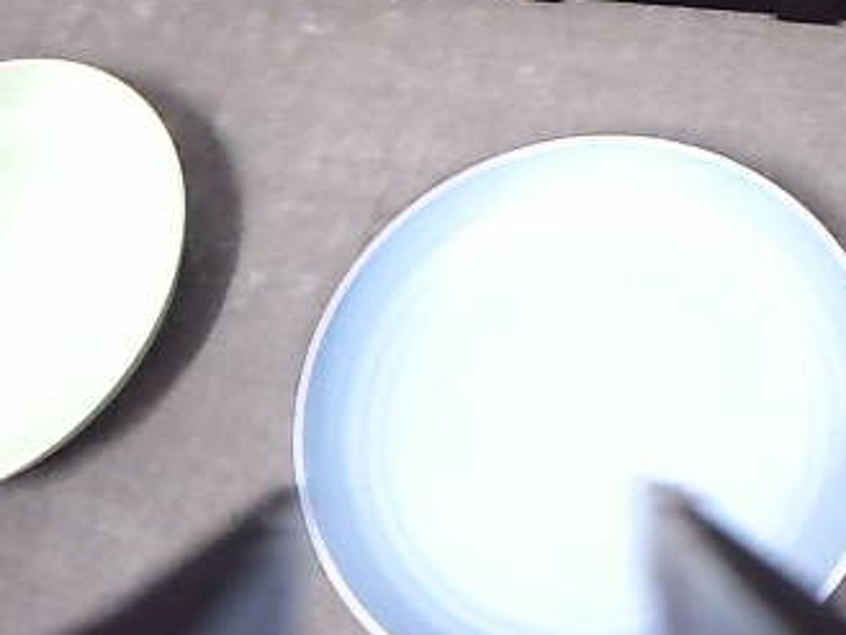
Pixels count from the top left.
Distance the end effector must still advance to draw even with the blue plate at 595,417? Reply in plain English. Along the gripper's pointing direction, the blue plate at 595,417 lies ahead of the fingertips by 24.6cm.
Which way is the blue plate at 595,417 from the fingertips, left or right, and how far? Reply in plain English. The arm's lateral step to align the jaws with the blue plate at 595,417 is 3.6cm right.
